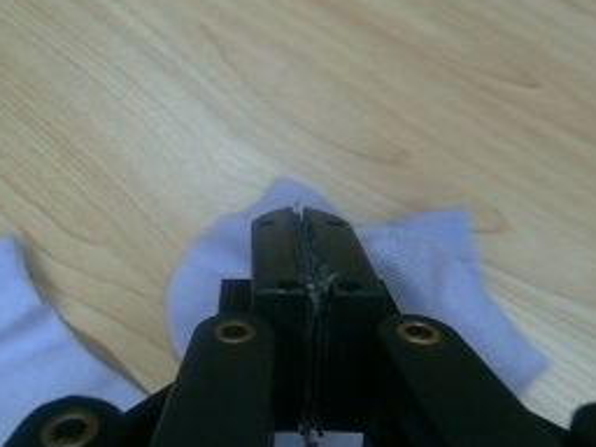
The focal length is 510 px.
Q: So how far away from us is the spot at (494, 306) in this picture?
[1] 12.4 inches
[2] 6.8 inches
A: [2]
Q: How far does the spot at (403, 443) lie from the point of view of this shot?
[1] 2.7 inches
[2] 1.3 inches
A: [1]
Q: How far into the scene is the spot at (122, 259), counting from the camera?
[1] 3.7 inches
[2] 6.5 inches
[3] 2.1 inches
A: [2]
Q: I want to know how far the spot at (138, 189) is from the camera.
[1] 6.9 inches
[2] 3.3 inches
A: [1]
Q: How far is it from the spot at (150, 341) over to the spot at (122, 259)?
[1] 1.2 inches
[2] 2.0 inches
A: [1]
